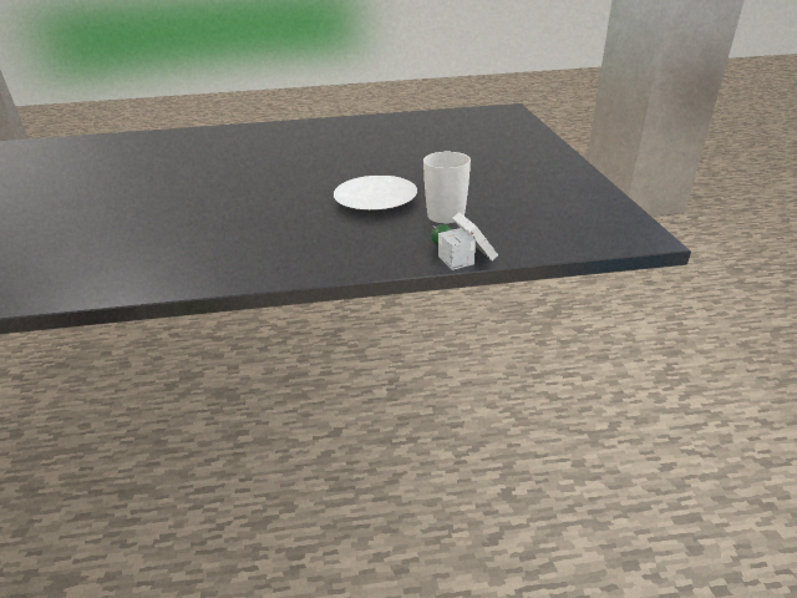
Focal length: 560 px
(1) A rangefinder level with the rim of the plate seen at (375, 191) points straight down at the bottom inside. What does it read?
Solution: around 1cm
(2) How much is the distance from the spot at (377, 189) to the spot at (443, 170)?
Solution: around 24cm
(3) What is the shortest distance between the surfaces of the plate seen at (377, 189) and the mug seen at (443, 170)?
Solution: around 4cm
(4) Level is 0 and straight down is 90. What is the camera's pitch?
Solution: around 34°
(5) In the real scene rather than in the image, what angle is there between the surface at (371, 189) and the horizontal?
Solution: around 2°
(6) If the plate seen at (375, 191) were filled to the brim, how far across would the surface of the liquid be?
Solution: around 17cm
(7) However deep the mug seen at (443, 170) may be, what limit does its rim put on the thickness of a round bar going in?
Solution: around 8cm
